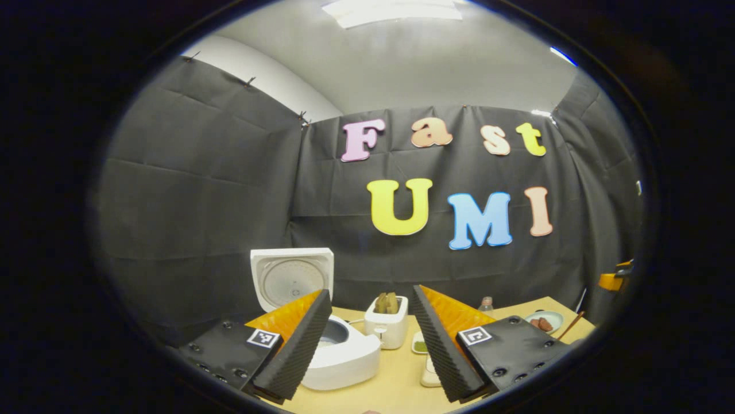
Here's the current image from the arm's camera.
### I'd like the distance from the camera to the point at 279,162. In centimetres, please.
Approx. 113.2cm

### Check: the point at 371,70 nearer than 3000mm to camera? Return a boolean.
True

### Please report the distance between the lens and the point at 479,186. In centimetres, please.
Approx. 84.1cm

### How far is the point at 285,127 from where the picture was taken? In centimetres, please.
Approx. 118.1cm

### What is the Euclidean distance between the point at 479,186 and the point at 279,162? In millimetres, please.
Approx. 1266mm

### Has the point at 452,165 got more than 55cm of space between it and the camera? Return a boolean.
True

